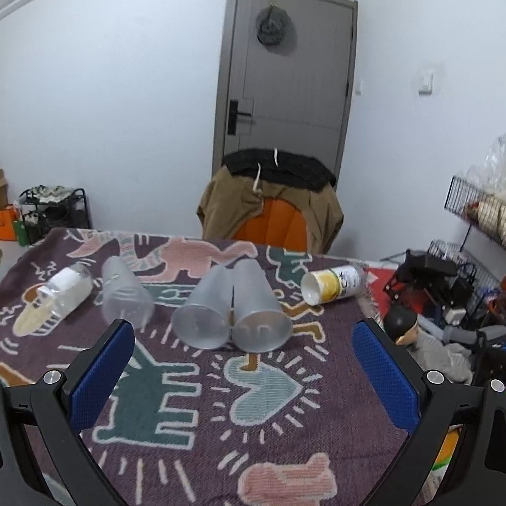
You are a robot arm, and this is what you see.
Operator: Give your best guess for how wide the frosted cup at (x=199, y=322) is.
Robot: Approximately 2.9 inches
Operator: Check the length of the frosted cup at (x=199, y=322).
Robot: Approximately 4.4 inches
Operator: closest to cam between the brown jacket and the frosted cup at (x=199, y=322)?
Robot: The frosted cup
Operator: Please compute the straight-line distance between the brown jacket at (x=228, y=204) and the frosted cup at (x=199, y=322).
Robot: Approximately 31.8 inches
